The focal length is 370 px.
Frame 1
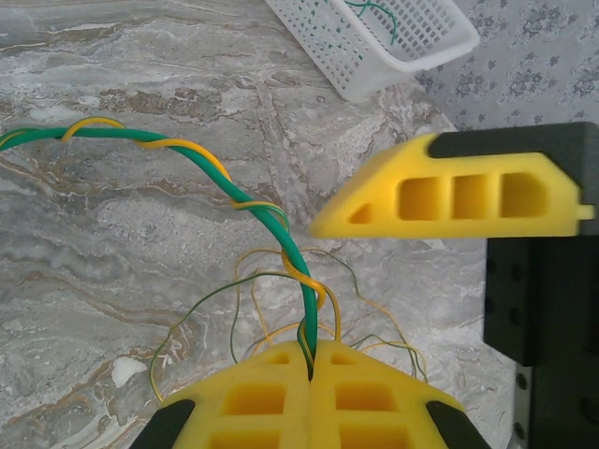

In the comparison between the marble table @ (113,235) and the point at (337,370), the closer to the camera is the point at (337,370).
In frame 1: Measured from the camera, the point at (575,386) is 4.2 inches away.
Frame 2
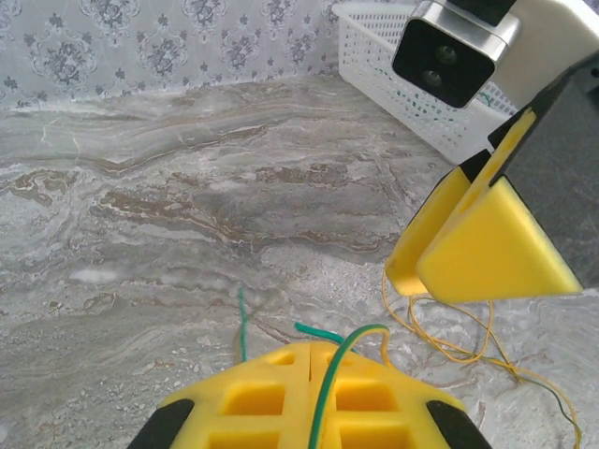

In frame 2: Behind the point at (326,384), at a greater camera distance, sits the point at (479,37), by 2.8 inches.
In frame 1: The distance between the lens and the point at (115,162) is 12.3 inches.
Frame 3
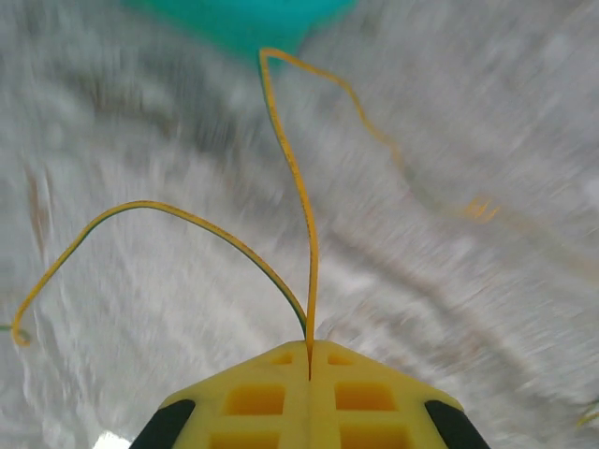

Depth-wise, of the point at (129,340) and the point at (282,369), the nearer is the point at (282,369).
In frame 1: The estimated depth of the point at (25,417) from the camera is 8.6 inches.
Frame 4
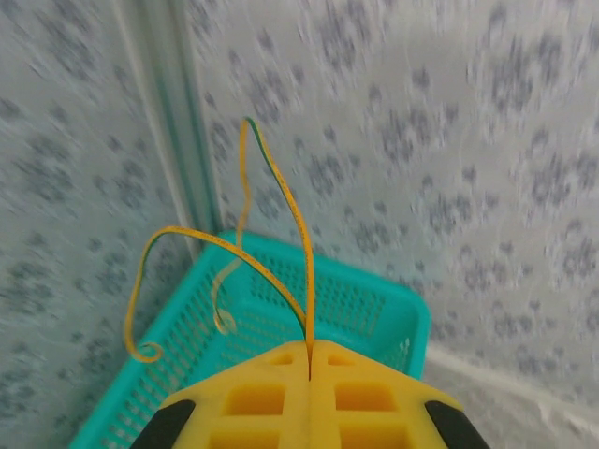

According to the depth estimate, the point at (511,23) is 8.1 inches from the camera.
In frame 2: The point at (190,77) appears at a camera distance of 20.7 inches.
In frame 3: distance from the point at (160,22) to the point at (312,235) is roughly 6.9 inches
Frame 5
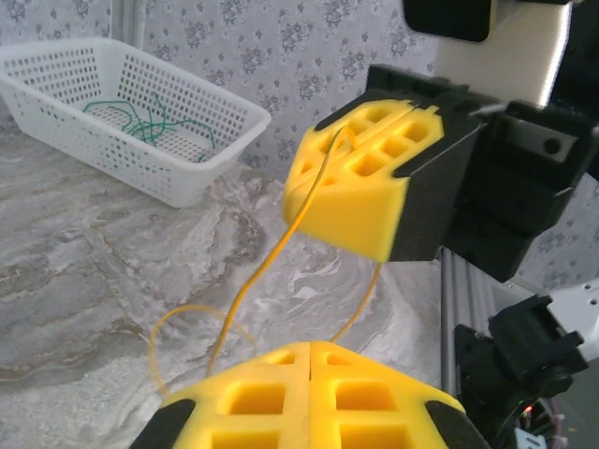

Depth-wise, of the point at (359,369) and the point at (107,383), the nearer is the point at (359,369).
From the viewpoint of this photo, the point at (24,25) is 20.5 inches away.
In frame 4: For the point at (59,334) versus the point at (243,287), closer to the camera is the point at (59,334).
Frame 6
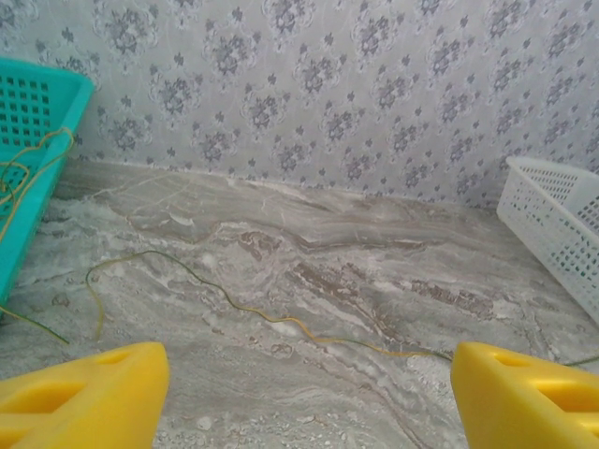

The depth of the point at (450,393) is 14.4 inches.
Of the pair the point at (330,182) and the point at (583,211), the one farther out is the point at (583,211).
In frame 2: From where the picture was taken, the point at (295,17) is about 22.2 inches away.
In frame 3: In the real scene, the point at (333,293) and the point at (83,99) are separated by 7.8 inches, point to point.
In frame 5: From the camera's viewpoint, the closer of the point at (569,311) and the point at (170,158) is the point at (569,311).
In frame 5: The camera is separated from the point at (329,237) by 5.1 inches.
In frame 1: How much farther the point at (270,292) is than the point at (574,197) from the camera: 9.7 inches.
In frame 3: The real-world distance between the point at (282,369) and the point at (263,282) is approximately 5.9 inches.
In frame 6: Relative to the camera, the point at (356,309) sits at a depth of 16.3 inches.
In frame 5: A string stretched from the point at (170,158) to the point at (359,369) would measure 16.5 inches.
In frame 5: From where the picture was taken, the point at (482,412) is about 16.7 inches away.
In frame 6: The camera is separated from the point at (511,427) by 2.7 inches.
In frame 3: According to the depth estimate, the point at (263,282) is 8.8 inches from the camera.
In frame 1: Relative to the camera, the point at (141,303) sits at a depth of 10.9 inches.
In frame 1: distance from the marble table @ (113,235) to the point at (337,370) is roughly 10.4 inches
